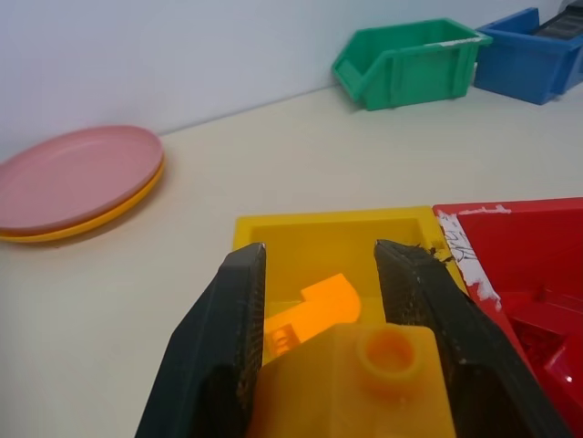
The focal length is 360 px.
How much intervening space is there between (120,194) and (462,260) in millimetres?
300

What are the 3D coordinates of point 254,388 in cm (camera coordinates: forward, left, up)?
(7.1, 0.7, -3.4)

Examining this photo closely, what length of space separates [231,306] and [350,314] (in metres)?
0.153

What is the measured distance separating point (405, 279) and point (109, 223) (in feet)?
1.159

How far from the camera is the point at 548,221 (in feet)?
0.676

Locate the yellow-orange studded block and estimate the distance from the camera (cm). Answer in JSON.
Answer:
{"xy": [364, 380], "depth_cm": 5.9}

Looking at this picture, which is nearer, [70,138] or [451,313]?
[451,313]

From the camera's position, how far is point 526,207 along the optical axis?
0.207 meters

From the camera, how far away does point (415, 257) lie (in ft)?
0.274

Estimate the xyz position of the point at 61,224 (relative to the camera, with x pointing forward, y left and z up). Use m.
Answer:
(0.322, 0.207, -0.003)

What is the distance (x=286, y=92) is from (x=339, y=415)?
0.564 m

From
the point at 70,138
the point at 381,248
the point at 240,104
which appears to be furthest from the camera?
the point at 240,104

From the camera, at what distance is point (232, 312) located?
0.223ft

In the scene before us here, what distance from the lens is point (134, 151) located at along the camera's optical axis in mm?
440

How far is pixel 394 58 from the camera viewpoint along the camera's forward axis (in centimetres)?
46.4

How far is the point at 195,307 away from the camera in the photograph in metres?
0.071

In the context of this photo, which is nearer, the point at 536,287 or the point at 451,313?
the point at 451,313

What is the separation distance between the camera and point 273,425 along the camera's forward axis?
6.6 centimetres
